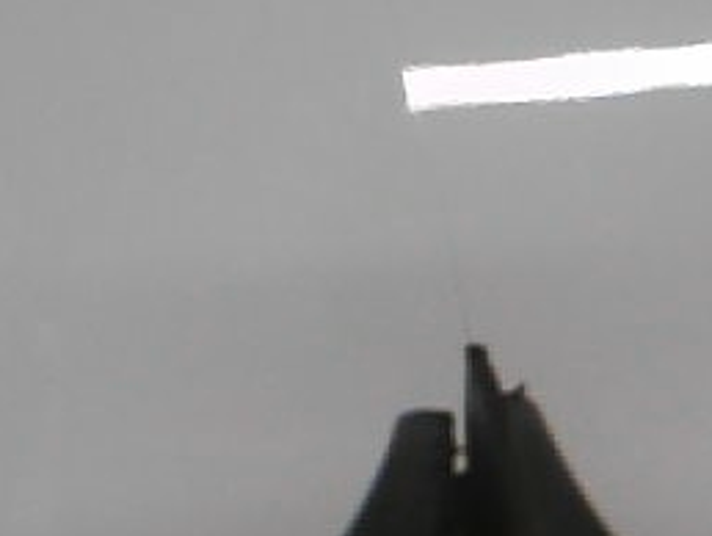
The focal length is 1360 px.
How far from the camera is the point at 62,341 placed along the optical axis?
0.337 m

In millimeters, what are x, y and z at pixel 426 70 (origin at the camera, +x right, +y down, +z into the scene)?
(17, -47, 321)

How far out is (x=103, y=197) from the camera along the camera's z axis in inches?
13.08

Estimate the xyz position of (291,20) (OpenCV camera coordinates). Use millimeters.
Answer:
(-16, -59, 324)

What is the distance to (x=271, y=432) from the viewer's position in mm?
332

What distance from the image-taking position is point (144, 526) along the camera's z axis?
33.8 cm

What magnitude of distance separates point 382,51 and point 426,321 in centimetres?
6.5

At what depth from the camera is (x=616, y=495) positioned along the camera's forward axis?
12.76 inches

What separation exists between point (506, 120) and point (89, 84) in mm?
101

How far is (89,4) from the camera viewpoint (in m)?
0.329

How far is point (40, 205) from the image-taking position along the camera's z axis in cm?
33.4

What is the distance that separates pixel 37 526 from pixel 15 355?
4.1cm

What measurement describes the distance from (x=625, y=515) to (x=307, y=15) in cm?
14.0

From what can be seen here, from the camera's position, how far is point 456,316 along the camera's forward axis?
0.325m

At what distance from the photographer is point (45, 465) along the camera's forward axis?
0.340m

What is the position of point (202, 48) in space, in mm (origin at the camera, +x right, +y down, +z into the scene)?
(-37, -53, 327)

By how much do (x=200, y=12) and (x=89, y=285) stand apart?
0.071 meters

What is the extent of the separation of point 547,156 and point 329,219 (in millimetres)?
54
